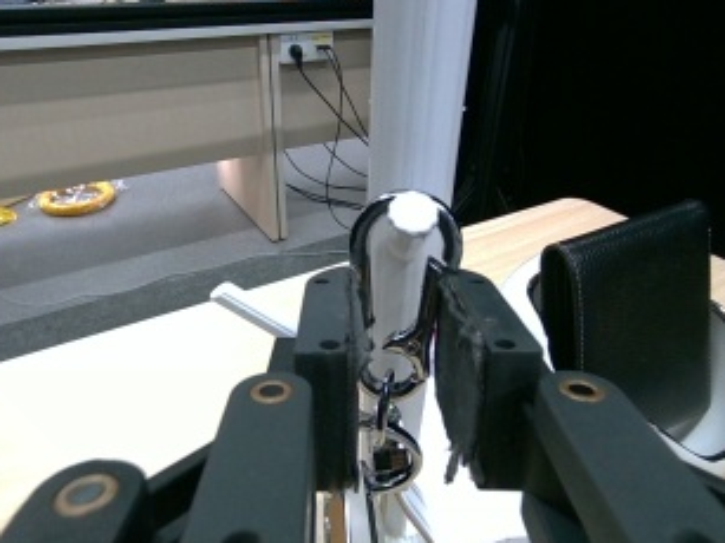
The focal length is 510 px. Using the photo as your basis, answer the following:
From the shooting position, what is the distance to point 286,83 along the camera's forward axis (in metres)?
1.479

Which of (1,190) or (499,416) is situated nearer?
(499,416)

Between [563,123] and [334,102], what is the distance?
698 mm

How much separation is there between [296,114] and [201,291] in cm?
60.9

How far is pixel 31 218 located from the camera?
6.195 ft

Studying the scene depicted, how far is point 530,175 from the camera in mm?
1340

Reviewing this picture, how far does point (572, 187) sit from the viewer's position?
1.242 meters

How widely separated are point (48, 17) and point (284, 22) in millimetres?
532

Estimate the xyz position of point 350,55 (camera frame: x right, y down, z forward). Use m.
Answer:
(-0.036, -0.652, 1.545)

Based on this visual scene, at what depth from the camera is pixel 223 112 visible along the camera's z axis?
139.3 cm

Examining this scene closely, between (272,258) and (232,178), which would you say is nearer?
(272,258)

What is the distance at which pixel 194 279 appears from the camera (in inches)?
63.28

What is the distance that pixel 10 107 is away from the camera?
112.9 cm

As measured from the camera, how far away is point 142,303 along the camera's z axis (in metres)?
1.496

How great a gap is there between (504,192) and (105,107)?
3.504ft

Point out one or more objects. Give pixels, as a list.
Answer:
- key ring (397, 345)
- side peg (405, 232)

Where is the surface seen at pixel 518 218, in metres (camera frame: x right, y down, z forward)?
(0.172, -0.059, 0.570)

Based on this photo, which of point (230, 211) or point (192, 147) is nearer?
point (192, 147)
